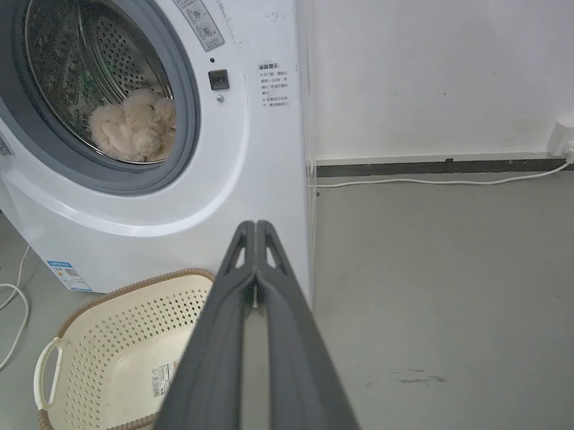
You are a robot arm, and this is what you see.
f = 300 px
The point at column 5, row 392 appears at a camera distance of 20.2 inches.
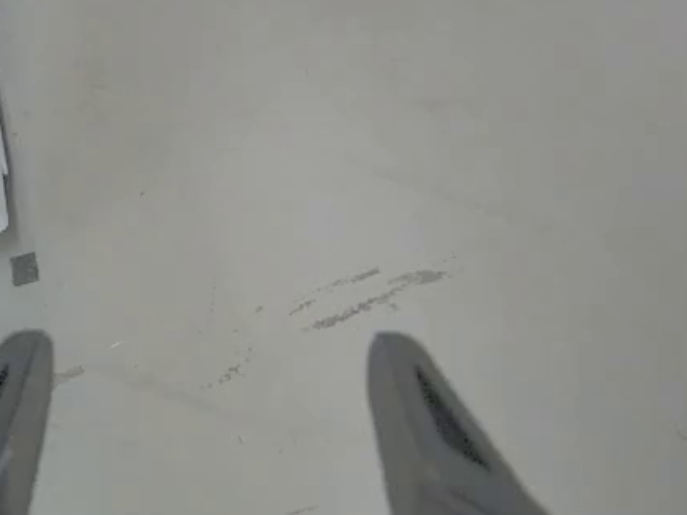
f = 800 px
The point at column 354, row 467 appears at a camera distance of 16.1 inches.
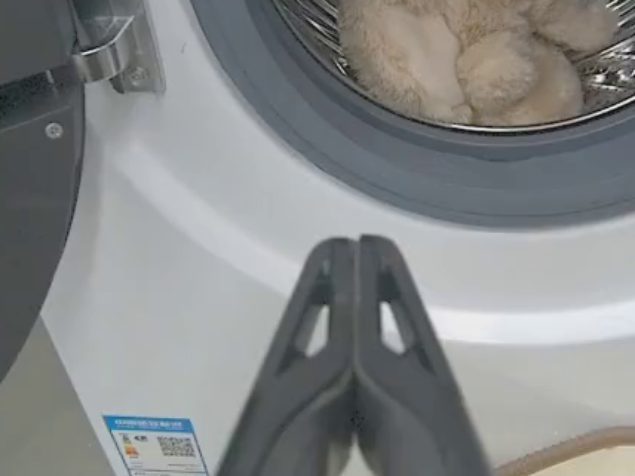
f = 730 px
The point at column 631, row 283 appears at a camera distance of 16.9 inches.
